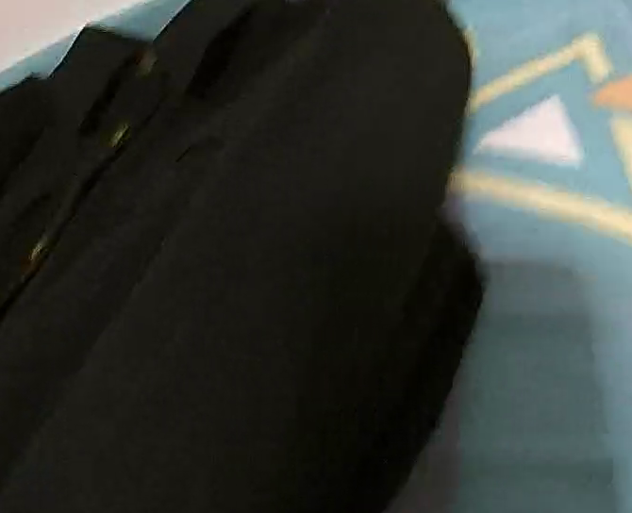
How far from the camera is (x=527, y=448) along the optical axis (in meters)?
0.14

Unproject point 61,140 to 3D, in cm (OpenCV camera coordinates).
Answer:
(-15.8, -8.2, 34.8)

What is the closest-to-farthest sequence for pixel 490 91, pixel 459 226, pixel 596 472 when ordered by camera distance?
1. pixel 596 472
2. pixel 459 226
3. pixel 490 91

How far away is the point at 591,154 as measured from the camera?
20.3cm

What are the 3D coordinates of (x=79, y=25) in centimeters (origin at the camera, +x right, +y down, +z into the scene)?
(-18.3, -20.8, 44.4)

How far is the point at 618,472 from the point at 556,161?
11.7 centimetres

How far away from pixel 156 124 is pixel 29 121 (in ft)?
0.42

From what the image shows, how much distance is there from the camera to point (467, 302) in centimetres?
17.8

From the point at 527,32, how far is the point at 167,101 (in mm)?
202

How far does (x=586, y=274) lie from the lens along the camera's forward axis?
17.3 cm

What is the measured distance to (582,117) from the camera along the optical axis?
0.715 feet

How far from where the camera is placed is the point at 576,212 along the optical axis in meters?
0.19

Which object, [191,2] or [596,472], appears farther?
[191,2]

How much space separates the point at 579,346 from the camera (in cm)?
15.8

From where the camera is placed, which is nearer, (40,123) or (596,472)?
(596,472)

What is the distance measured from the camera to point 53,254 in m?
0.26

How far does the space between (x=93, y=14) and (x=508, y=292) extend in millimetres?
409

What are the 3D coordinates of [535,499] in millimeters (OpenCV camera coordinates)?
(60, 57, 133)

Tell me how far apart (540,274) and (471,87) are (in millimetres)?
104

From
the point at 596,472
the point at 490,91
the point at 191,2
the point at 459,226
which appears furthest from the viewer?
the point at 191,2

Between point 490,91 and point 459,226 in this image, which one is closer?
point 459,226

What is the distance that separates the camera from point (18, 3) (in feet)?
1.40

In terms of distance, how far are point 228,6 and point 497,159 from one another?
195 mm
